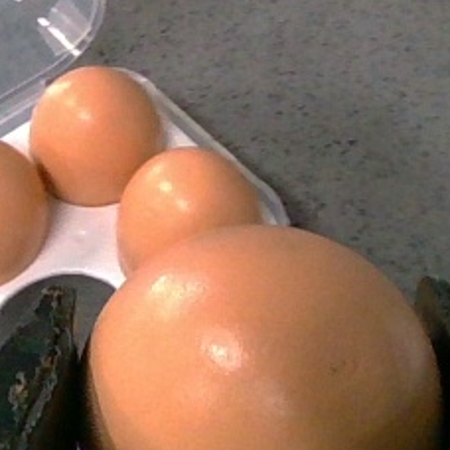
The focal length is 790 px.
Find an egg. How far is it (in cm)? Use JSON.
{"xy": [263, 425], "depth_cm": 7.6}
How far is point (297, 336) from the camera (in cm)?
8.0
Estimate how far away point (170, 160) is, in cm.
21.3
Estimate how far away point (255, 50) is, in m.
0.328
